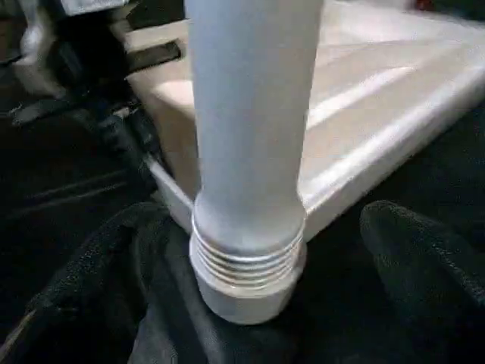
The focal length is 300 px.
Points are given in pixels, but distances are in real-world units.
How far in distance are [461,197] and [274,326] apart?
0.196 meters

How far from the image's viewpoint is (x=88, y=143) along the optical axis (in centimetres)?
29.7

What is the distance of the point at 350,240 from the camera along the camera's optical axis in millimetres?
218

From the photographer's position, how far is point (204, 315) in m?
0.176

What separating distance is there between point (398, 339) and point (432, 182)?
0.488ft

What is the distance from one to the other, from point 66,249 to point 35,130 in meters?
0.172

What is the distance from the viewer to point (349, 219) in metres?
0.223

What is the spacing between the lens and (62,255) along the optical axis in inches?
7.94

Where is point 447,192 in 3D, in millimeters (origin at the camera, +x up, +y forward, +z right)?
(-8, 252, 174)

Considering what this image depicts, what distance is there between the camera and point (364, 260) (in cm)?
20.8

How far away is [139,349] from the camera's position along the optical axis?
0.532 feet

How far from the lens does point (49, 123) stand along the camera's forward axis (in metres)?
0.316

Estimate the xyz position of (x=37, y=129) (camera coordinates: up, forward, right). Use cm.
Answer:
(5.7, 30.8, -21.5)

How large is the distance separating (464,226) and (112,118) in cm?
27.1

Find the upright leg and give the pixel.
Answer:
(250, 113)
